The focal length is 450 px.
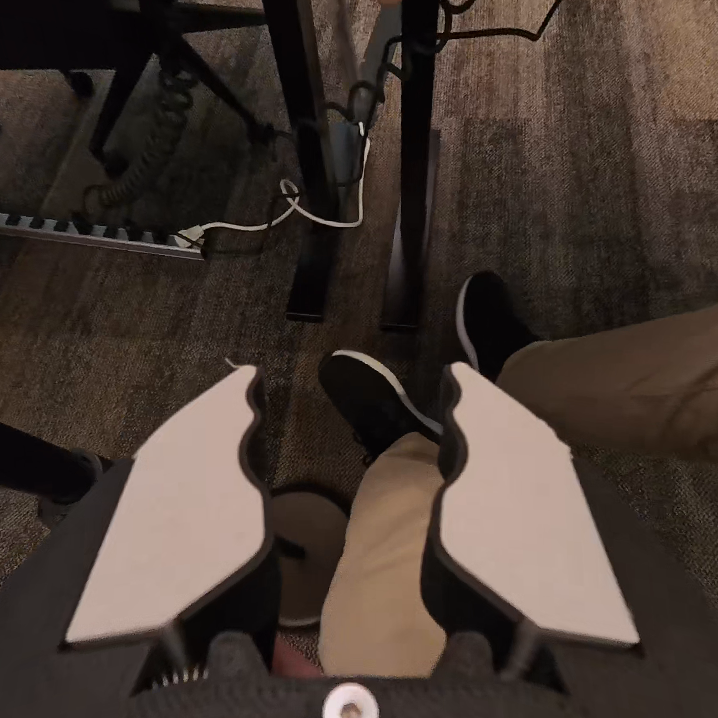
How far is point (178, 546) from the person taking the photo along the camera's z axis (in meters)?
0.07

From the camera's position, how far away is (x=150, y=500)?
7.8 cm

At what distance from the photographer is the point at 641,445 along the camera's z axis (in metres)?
0.40

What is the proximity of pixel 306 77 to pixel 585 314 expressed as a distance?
671 mm

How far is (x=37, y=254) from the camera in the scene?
111.6 centimetres

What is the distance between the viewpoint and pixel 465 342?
72.8 centimetres

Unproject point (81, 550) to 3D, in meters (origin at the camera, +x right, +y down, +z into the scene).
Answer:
(-0.045, 0.031, 0.068)

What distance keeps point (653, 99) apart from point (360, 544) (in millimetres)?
1375

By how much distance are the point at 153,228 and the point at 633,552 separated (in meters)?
1.22

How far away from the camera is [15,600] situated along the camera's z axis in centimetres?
6.0

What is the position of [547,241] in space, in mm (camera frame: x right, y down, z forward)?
(414, -248, 1017)

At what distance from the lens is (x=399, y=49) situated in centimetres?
119.9

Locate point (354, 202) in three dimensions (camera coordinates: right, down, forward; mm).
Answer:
(-10, -356, 1091)

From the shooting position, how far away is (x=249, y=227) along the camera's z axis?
1068mm

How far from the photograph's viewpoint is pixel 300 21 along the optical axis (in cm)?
69.4
